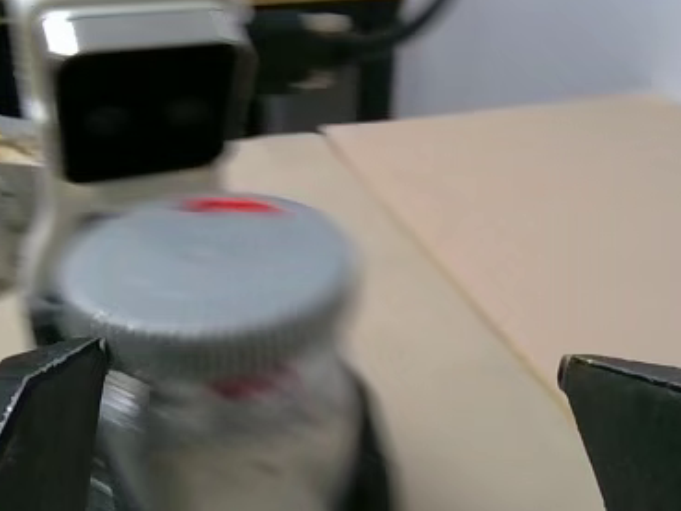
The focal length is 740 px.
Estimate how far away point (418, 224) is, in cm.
54.3
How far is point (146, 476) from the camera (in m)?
0.12
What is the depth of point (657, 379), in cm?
8.1
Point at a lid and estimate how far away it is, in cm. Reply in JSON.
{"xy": [200, 286], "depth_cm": 11.3}
